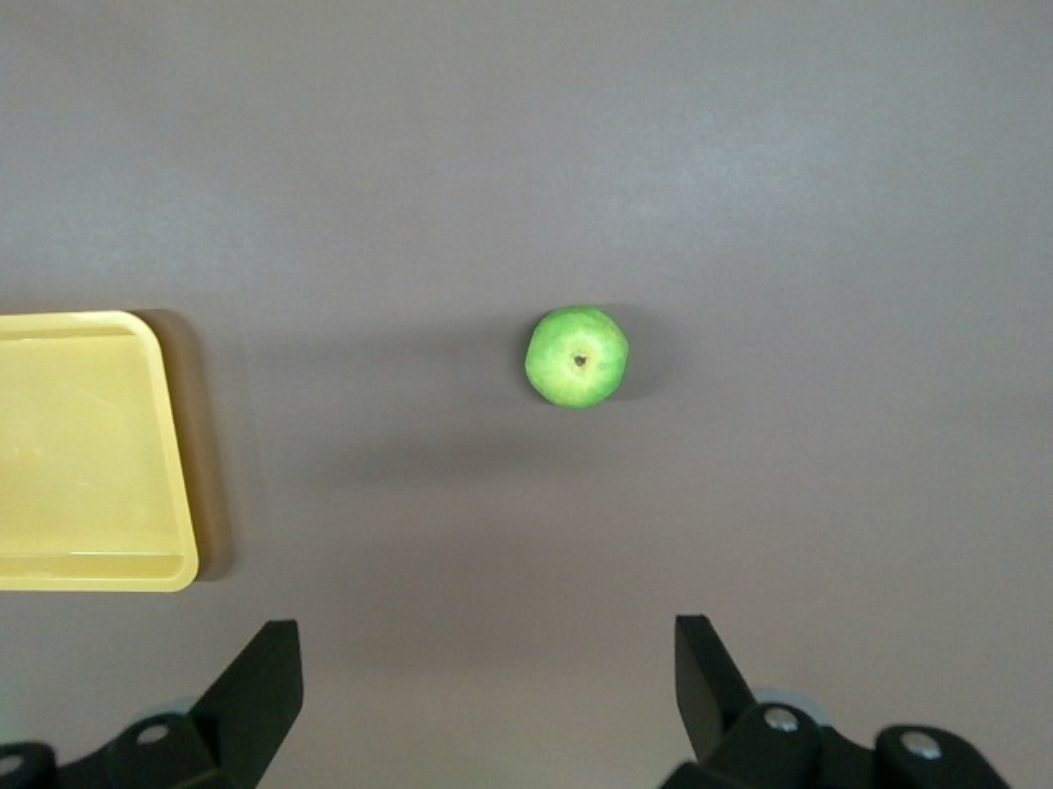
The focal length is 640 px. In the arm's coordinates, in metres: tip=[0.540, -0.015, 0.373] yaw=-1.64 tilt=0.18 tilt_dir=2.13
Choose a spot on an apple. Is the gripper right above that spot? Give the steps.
Apple: pixel (579, 349)
Spot straight below the gripper: (571, 388)
Offset right in the picture ≈ 0.006 m
Offset up in the picture ≈ 0.028 m
Picture right, in the arm's axes = (cos(yaw), sin(yaw)) = (cos(-1.64), sin(-1.64)) = (-0.069, -0.998)
Picture up, in the arm's axes = (-sin(yaw), cos(yaw)) = (0.998, -0.069)
Move = offset right · picture right + offset up · picture up = 0.006 · (-0.069, -0.998) + 0.028 · (0.998, -0.069) = (0.028, -0.008) m
New position = tip + move = (0.540, -0.015) + (0.028, -0.008) = (0.568, -0.023) m
Length of the move = √(0.028² + (-0.008)²) = 0.029 m
Lined up (within 0.02 m)? 0.029 ≥ 0.02, so no
